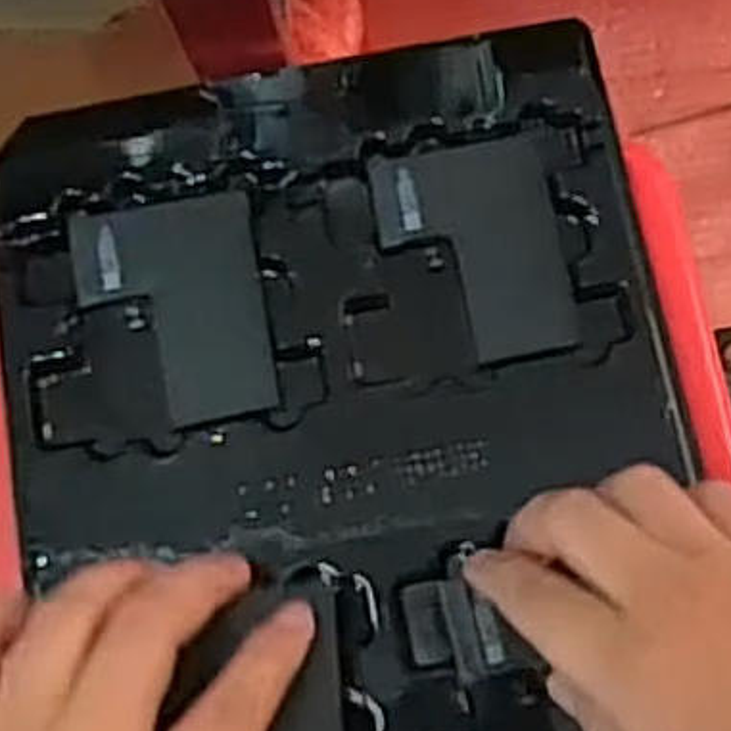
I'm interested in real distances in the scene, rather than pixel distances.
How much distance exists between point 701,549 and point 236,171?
20.3 cm

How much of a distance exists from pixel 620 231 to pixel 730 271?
0.576 meters

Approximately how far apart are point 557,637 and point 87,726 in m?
0.119

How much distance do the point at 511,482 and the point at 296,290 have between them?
0.319ft

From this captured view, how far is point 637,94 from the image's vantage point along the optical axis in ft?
3.289

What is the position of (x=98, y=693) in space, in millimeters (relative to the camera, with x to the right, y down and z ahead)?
(-64, 79, 323)

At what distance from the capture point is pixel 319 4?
0.950m

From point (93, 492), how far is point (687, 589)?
0.194m

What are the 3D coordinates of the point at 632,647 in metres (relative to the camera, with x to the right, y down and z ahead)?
(0.067, 0.071, 0.322)

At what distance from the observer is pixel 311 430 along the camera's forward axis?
41.9 cm

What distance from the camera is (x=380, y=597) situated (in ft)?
1.322

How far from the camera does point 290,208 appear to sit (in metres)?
0.434

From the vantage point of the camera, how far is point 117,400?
428 millimetres

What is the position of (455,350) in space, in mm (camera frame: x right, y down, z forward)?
(30, -5, 421)

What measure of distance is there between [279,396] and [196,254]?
0.057 m

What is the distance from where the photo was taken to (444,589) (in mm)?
400

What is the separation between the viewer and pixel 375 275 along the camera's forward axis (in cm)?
42.9

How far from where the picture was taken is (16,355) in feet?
1.418
